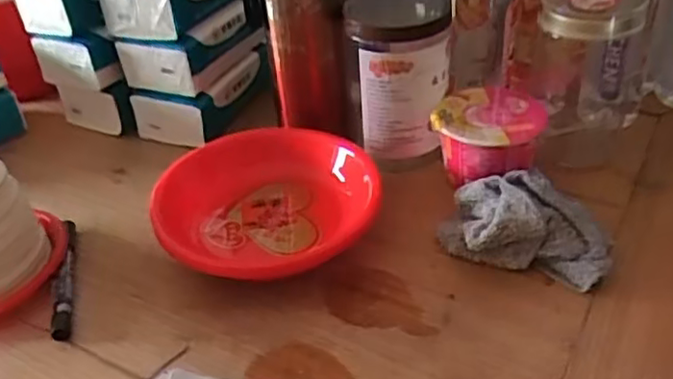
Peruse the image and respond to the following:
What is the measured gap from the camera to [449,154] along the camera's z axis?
0.588 m

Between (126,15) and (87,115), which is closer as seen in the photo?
(126,15)

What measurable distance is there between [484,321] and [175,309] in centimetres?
23.6

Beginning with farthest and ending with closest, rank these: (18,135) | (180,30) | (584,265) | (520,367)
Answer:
(18,135) > (180,30) > (584,265) > (520,367)

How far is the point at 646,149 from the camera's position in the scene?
0.663 metres

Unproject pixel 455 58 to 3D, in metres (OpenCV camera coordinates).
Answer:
(0.127, -0.140, 0.709)

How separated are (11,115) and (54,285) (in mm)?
287

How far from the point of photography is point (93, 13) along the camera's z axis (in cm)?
66.2

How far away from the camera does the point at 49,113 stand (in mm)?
770

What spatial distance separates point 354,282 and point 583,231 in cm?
18.2

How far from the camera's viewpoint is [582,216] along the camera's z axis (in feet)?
1.744

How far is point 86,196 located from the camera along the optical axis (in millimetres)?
644

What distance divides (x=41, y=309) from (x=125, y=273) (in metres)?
0.069

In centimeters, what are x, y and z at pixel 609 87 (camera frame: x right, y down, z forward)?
(27.4, -10.3, 66.9)

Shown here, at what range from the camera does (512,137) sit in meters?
0.568

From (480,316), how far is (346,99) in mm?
289

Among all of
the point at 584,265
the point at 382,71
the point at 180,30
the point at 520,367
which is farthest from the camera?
the point at 180,30

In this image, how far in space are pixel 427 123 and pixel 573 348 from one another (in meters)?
0.245

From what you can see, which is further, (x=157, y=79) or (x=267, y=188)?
(x=157, y=79)

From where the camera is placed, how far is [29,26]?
0.705 m

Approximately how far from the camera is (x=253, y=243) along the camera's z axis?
21.56 inches

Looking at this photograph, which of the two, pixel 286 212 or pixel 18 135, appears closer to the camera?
pixel 286 212

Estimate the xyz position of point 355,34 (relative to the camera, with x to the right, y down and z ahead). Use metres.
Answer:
(0.016, -0.136, 0.581)
